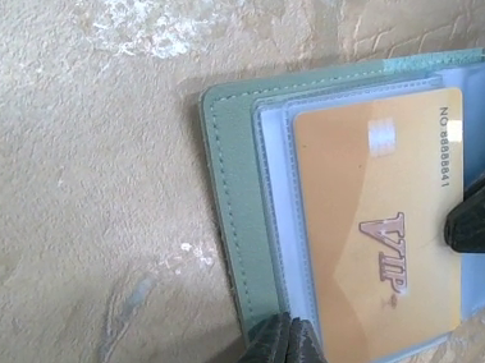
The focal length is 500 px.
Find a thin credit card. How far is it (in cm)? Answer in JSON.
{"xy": [380, 160], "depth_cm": 14.9}
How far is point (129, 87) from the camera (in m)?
0.119
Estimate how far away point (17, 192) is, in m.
0.108
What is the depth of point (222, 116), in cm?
12.7
